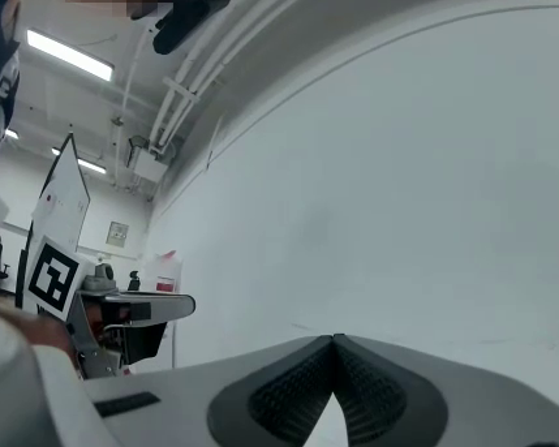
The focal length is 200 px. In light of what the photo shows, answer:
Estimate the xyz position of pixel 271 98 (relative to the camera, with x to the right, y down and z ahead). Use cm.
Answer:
(-8.3, -81.3, 121.4)

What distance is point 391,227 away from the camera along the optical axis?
0.388 metres

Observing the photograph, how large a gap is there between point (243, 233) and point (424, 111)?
796 mm

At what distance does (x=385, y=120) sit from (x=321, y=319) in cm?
59.2

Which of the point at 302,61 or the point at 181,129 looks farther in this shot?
the point at 181,129

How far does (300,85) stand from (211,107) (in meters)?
2.178

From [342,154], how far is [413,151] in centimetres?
22.6

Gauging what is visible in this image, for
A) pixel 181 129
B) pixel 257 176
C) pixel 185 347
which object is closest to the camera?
pixel 257 176

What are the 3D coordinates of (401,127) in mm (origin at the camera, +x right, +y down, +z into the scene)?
(317, -274, 443)

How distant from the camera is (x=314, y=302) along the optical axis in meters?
0.485

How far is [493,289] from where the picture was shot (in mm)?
196

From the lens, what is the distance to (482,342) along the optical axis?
0.591ft

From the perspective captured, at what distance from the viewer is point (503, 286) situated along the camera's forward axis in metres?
0.183

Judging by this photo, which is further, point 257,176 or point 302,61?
point 302,61

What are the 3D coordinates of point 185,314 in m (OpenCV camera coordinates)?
(-0.119, 0.107, 0.227)

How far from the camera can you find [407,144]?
16.41 inches

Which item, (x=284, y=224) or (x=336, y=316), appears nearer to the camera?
(x=336, y=316)

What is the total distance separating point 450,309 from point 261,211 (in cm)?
71.3

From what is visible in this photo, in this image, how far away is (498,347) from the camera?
156mm

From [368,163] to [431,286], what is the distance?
356 millimetres

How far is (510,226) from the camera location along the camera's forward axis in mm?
198

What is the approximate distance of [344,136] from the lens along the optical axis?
597mm

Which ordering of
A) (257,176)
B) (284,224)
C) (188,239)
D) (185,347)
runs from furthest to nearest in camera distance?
(188,239) > (185,347) > (257,176) > (284,224)
